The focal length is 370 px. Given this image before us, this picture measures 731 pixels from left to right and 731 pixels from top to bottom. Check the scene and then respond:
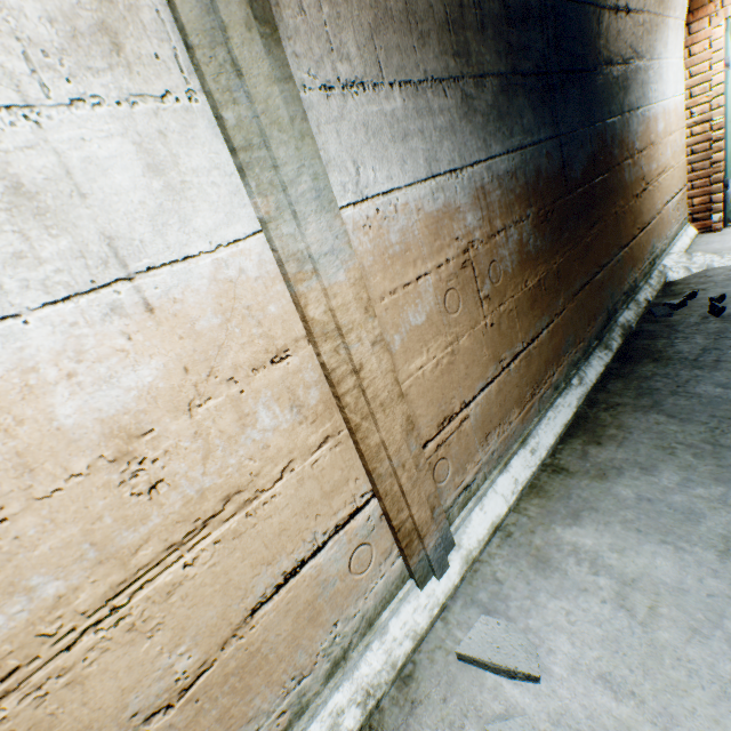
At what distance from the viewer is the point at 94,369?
79cm

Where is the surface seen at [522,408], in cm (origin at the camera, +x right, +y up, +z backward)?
(89, -24, -207)

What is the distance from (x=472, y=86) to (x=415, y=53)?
0.37 meters

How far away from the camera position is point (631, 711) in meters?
1.08

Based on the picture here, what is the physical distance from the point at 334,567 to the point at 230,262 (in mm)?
1039

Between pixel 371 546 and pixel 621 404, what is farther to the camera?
pixel 621 404

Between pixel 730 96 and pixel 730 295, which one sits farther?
pixel 730 96

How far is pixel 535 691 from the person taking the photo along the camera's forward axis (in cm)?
120

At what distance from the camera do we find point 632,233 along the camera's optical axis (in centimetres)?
318

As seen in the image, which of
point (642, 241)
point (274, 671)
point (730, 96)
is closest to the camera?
point (274, 671)

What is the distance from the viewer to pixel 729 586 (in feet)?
4.17

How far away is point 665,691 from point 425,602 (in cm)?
77

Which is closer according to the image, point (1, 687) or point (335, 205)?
point (1, 687)

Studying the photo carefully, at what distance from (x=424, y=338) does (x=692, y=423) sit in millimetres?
1645

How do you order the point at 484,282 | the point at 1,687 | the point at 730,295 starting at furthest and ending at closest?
the point at 730,295 > the point at 484,282 > the point at 1,687

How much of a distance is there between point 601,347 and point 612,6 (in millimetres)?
2375

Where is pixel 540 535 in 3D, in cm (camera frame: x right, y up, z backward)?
(81, -78, -168)

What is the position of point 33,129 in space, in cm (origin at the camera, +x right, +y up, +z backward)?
(-65, 46, -71)

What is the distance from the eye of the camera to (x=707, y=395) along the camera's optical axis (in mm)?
2104

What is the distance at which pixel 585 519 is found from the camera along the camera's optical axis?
1678mm

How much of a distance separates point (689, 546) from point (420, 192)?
1.74m

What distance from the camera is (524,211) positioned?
1.96 meters

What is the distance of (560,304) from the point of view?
2.31 meters
